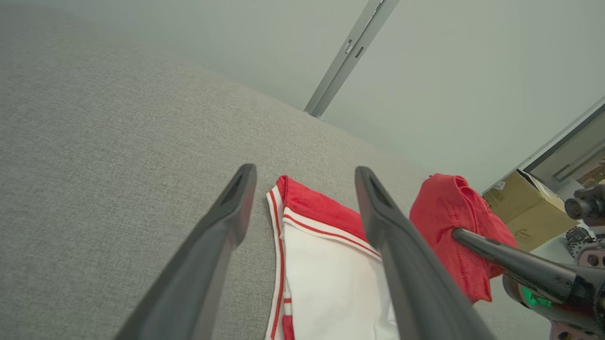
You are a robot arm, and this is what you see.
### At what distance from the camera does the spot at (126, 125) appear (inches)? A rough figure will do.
9 in

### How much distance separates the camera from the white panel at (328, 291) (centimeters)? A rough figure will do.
22 cm

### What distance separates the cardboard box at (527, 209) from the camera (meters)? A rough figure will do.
0.96 m

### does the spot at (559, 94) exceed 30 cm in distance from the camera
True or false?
true

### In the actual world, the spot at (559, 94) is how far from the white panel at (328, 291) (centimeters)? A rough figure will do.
101 cm

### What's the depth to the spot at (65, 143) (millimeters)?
189 mm

